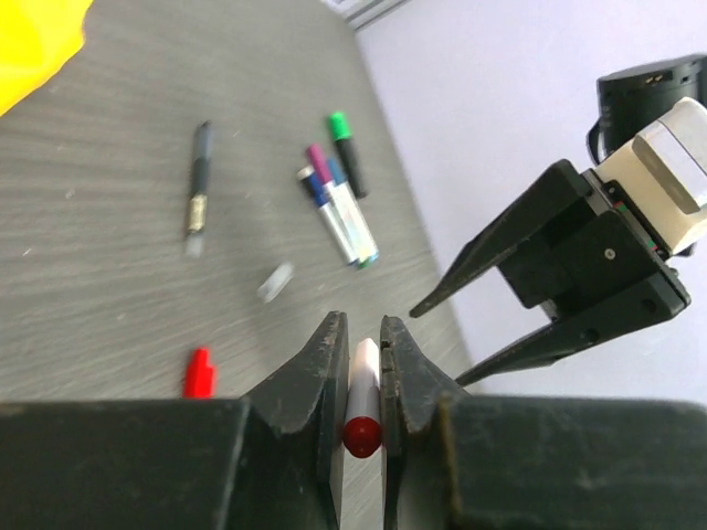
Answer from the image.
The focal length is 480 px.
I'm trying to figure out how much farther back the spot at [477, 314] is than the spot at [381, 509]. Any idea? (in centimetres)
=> 36.9
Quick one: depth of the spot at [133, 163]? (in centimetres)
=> 30.0
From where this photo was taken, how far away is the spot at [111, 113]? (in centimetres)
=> 29.9
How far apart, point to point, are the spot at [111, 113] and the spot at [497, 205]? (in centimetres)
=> 59.0
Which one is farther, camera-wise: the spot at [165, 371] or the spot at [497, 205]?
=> spot at [497, 205]
